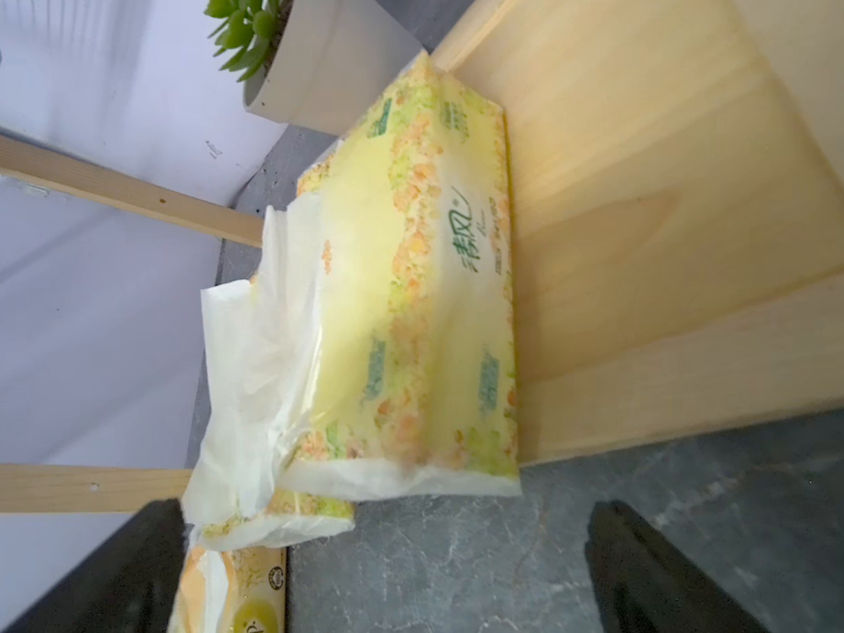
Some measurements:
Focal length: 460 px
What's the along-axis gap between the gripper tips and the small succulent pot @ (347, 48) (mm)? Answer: about 209 millimetres
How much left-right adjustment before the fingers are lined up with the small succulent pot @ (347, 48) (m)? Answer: left by 0.020 metres
